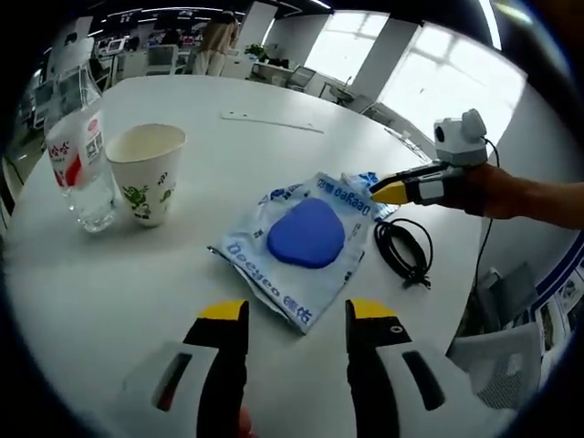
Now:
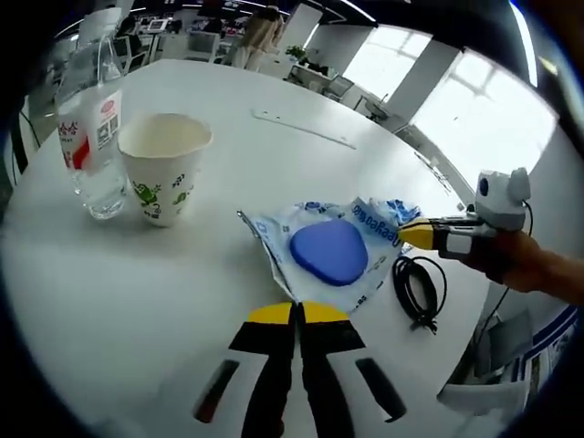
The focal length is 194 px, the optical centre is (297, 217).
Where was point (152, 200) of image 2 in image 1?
[142, 200]
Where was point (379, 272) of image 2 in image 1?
[357, 239]
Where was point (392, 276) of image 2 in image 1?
[375, 241]
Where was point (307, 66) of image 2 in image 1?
[268, 62]
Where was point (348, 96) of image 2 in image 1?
[311, 85]
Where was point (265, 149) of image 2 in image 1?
[235, 145]
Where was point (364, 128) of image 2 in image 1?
[329, 112]
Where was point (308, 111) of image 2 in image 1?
[273, 105]
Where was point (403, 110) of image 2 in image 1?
[369, 90]
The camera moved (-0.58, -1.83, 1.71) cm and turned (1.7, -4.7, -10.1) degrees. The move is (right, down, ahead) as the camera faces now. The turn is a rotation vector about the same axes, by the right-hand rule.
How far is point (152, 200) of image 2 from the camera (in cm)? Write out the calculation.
Match in image 1: (142, 200)
Lens distortion: too large to triangulate
Depth by eye ~ 11.1 cm
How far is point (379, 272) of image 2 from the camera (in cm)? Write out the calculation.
Match in image 1: (357, 239)
Lens distortion: too large to triangulate
Depth by eye ~ 20.3 cm
